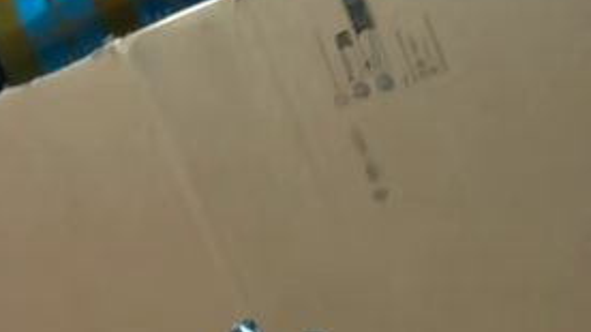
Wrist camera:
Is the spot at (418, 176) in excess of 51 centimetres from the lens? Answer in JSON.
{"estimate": true}
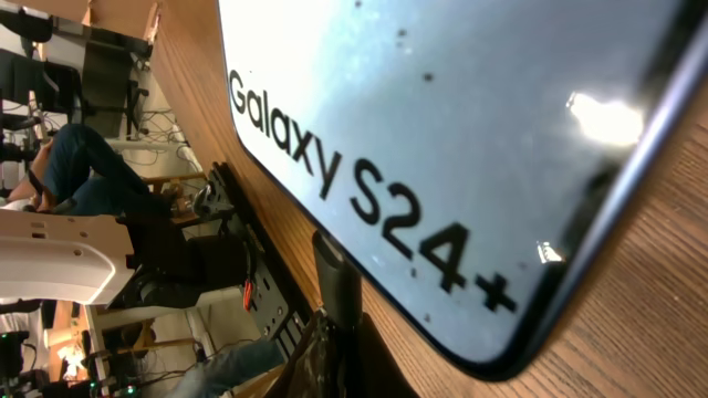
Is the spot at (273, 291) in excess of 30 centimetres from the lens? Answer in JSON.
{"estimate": true}
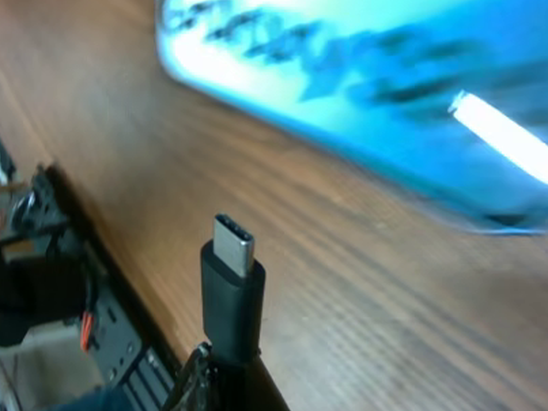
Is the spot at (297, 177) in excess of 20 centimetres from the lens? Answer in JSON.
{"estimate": true}
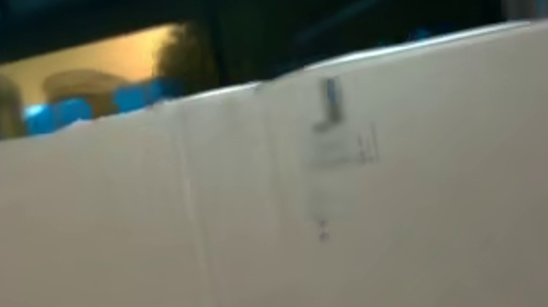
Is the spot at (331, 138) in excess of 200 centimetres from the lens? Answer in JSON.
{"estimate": false}
